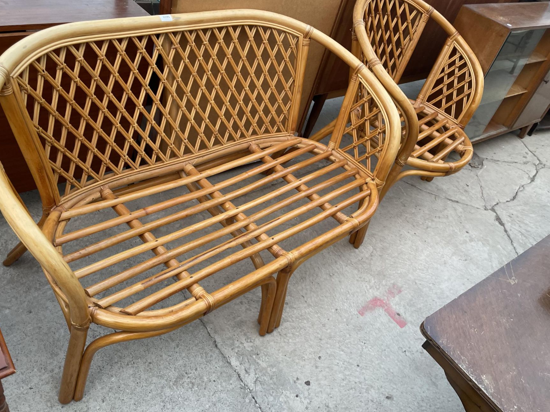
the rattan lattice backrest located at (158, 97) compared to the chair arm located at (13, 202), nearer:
The chair arm
